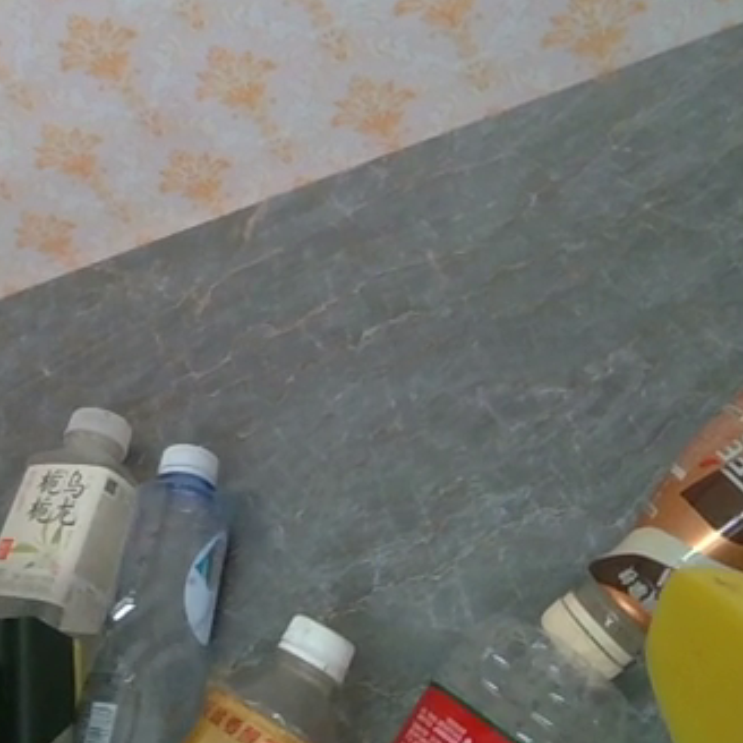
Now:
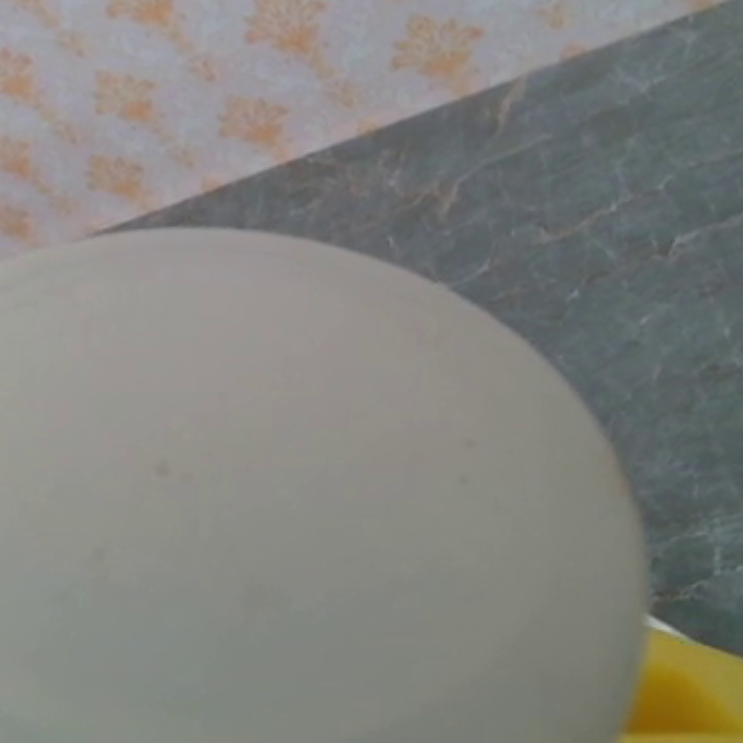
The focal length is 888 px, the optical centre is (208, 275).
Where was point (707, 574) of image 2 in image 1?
[369, 590]
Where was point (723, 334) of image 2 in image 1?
[390, 405]
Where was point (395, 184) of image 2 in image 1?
[163, 289]
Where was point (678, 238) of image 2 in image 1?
[365, 332]
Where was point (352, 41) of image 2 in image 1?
[125, 169]
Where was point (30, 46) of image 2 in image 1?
out of view
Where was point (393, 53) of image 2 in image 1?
[159, 179]
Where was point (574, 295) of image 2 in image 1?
[291, 379]
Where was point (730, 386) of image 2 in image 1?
[392, 445]
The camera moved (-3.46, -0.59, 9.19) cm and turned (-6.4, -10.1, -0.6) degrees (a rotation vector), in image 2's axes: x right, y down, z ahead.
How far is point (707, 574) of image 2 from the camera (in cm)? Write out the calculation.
Same point in image 1: (369, 590)
Lens distortion: small
Without the rotation = (369, 590) rotated by (6.4, 10.1, 0.6) degrees = (527, 497)
Disparity in x = 527 - 707 = -180 px
Pixels from centre = 527 - 208 = 319 px
Depth = (focal length × move right - pixels from centre × move ahead) / disparity = (888 × (-3.46) - 319 × 9.19) / (-180) = (-3072.48 - 2931.61) / (-180) = -6004.09 / (-180) = 33.4 cm
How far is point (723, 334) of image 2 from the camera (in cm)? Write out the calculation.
Same point in image 1: (390, 405)
Lens distortion: small
Without the rotation = (390, 405) rotated by (6.4, 10.1, 0.6) degrees = (557, 312)
Disparity in x = 557 - 723 = -166 px
Pixels from centre = 557 - 208 = 349 px
Depth = (focal length × move right - pixels from centre × move ahead) / disparity = (888 × (-3.46) - 349 × 9.19) / (-166) = (-3072.48 - 3207.31) / (-166) = -6279.79 / (-166) = 37.8 cm
